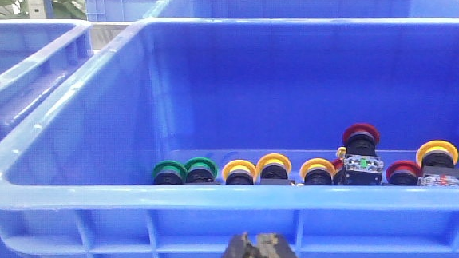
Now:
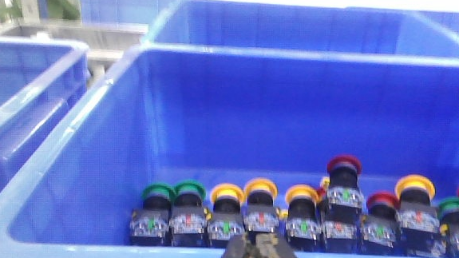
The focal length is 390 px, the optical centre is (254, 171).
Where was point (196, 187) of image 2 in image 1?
[208, 163]
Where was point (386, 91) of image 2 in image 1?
[401, 55]
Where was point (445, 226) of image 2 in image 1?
out of view
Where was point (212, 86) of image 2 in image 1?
[219, 60]
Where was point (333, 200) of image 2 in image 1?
[350, 167]
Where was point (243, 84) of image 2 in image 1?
[251, 56]
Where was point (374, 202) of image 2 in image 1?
[394, 171]
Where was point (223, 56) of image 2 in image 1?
[229, 26]
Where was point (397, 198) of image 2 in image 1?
[419, 165]
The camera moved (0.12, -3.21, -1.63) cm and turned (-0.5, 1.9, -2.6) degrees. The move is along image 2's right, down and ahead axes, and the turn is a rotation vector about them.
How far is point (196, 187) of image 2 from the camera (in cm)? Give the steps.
In image 1: (208, 163)
Lens distortion: small
With the camera's turn undone = (208, 163) rotated by (0.5, -1.9, 2.6) degrees = (195, 157)
Parallax in y = 157 − 187 = -30 px
Pixels from centre = 157 − 171 = -14 px
Depth = (focal length × move down − pixels from centre × move ahead) ÷ parallax = (390 × (-3.21) − (-14) × (-1.63)) ÷ (-30) = (-1251.9 − 22.82) ÷ (-30) = -1274.72 ÷ (-30) = 42.5 cm
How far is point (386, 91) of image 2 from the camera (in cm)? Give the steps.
In image 1: (401, 55)
Lens distortion: small
With the camera's turn undone = (401, 55) rotated by (0.5, -1.9, 2.6) degrees = (392, 59)
Parallax in y = 59 − 91 = -32 px
Pixels from centre = 59 − 171 = -112 px
Depth = (focal length × move down − pixels from centre × move ahead) ÷ parallax = (390 × (-3.21) − (-112) × (-1.63)) ÷ (-32) = (-1251.9 − 182.56) ÷ (-32) = -1434.46 ÷ (-32) = 44.8 cm
